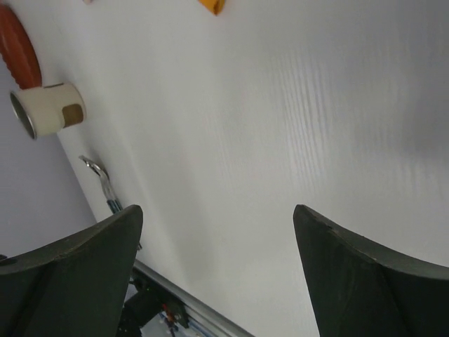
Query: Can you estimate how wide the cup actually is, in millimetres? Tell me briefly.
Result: About 69 mm.
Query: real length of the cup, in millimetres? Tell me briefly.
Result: Roughly 104 mm.
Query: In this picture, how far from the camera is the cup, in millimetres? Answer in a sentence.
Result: Its depth is about 403 mm.
